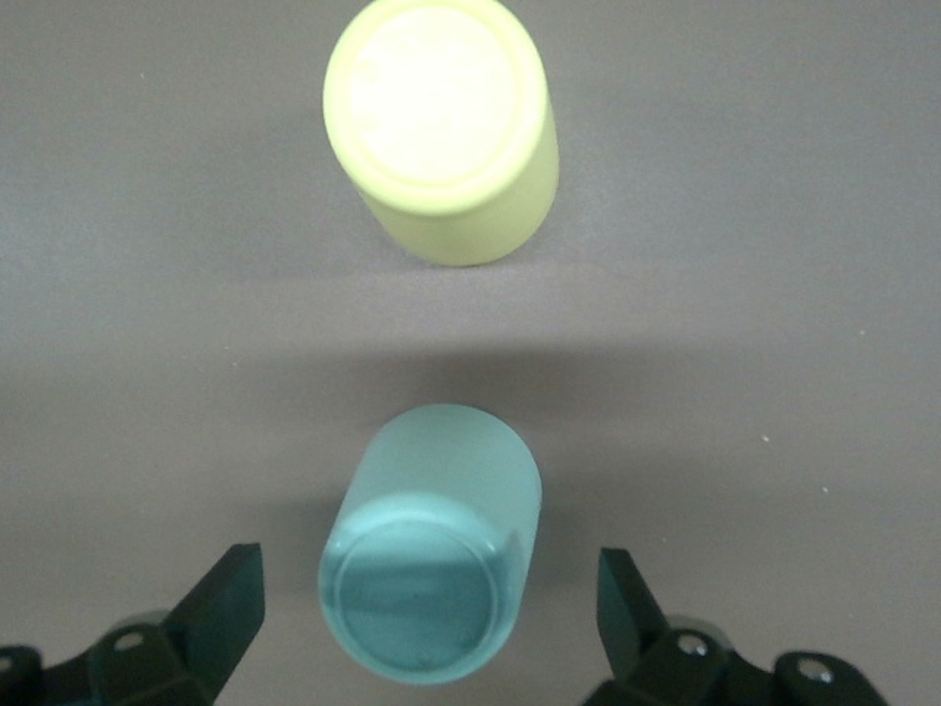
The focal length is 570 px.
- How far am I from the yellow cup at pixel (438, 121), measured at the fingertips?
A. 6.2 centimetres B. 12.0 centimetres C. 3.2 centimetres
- B
